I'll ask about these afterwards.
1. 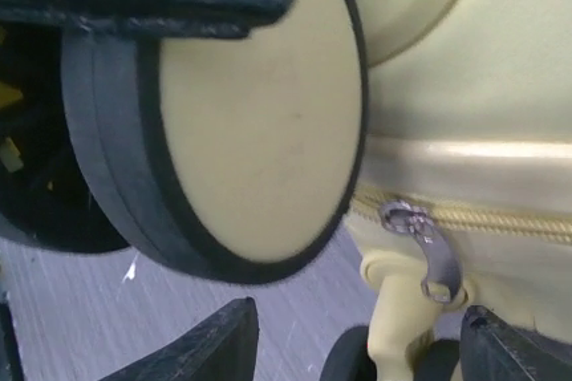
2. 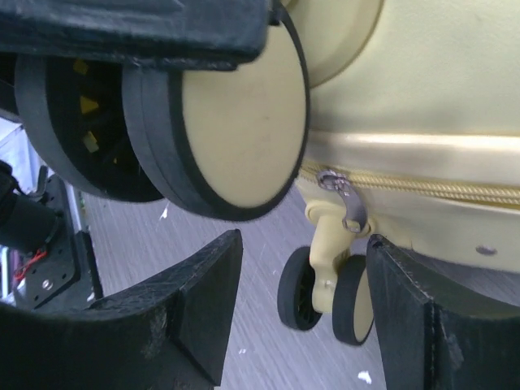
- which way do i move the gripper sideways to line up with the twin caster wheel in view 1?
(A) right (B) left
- (B)
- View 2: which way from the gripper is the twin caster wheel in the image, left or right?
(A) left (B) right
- (A)
